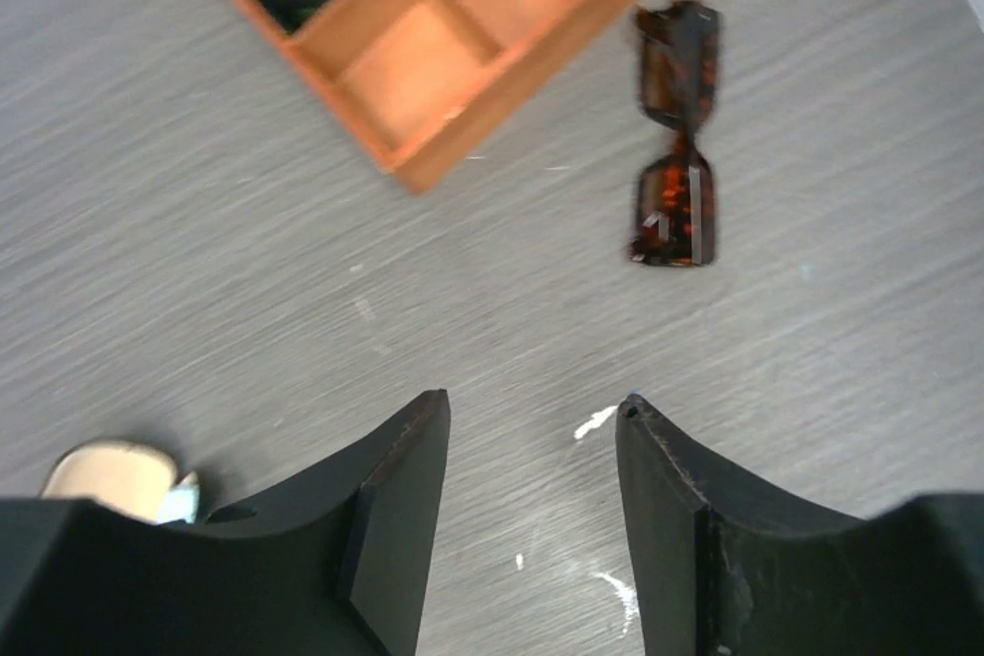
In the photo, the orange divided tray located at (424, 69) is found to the left of the gripper.
